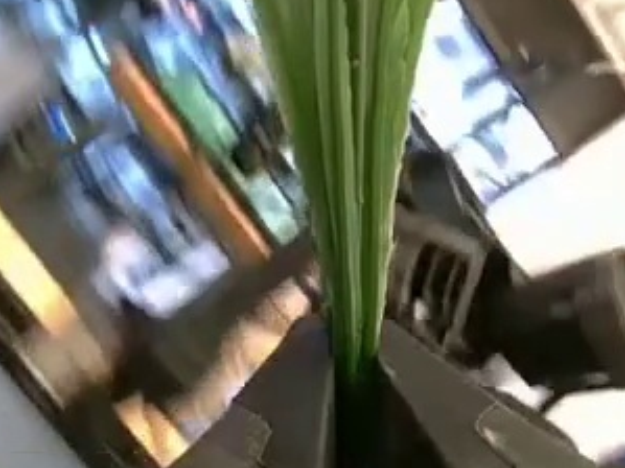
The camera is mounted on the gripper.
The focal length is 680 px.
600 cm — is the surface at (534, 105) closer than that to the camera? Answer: Yes
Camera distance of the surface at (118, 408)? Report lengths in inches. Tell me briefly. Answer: From the lens, the surface at (118, 408) is about 26.2 in away.
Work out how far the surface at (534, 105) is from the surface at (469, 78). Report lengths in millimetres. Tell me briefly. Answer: The distance of the surface at (534, 105) from the surface at (469, 78) is about 466 mm.
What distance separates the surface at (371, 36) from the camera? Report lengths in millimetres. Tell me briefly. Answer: The surface at (371, 36) appears at a camera distance of 89 mm.
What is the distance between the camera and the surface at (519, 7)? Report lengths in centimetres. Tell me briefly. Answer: The range from the camera to the surface at (519, 7) is 445.9 cm.
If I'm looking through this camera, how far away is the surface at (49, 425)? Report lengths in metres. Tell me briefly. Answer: The distance from the camera to the surface at (49, 425) is 0.638 m.
